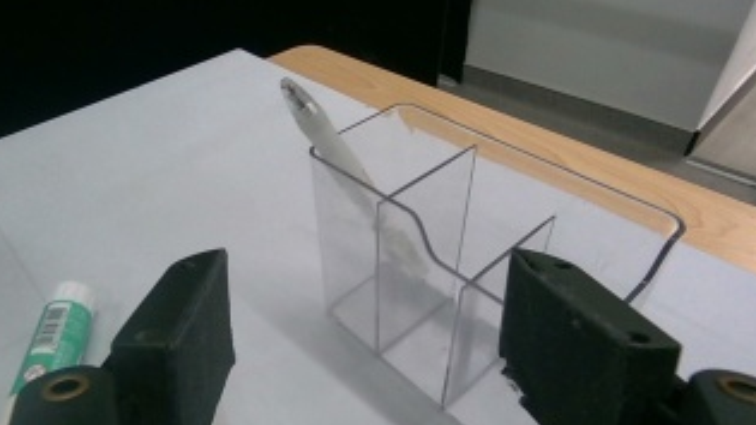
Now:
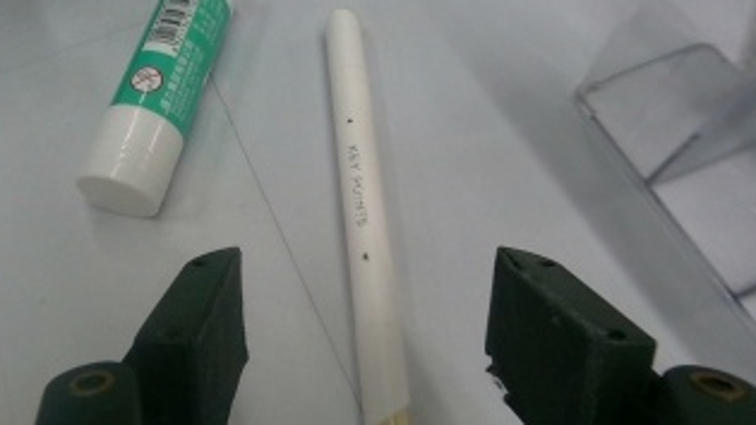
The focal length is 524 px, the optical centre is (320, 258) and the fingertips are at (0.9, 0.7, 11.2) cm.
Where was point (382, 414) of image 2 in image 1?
out of view
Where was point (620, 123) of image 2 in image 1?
[354, 322]
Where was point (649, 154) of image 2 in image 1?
[375, 336]
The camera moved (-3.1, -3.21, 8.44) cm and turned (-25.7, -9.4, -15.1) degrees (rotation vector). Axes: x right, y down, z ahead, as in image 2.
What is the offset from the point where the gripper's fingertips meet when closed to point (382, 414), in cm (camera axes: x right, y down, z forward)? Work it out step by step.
Match in image 1: out of view, so can't triangulate
Depth by eye ≈ 13.3 cm
Right of the camera = (x - centre x) · depth / focal length = (382 - 320) · 13.3 / 524 = 1.6 cm
Down from the camera = (y - centre y) · depth / focal length = (414 - 258) · 13.3 / 524 = 4.0 cm
Offset = (right, down, depth) - fingertips = (1.6, 4.0, 13.3) - (0.9, 0.7, 11.2) = (0.7, 3.3, 2.1) cm
Between the fingers? no
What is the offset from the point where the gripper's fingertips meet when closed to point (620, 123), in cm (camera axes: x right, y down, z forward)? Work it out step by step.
Match in image 1: (354, 322)
Lens distortion: small
Corrected for the turn = (354, 322) rotated by (25.7, 9.4, 15.1) degrees = (459, 101)
Parallax in x = 459 - 620 = -161 px
Pixels from centre = 459 - 320 = 139 px
Depth = (focal length · move right - pixels from centre · move ahead) / parallax = (524 · (-3.1) - 139 · 8.44) / (-161) = (-1624.4 - 1173.16) / (-161) = -2797.56 / (-161) = 17.4 cm
Right of the camera = (x - centre x) · depth / focal length = (620 - 320) · 17.4 / 524 = 10.0 cm
Down from the camera = (y - centre y) · depth / focal length = (123 - 258) · 17.4 / 524 = -4.5 cm
Offset = (right, down, depth) - fingertips = (10.0, -4.5, 17.4) - (0.9, 0.7, 11.2) = (9.1, -5.2, 6.2) cm
Between the fingers? no
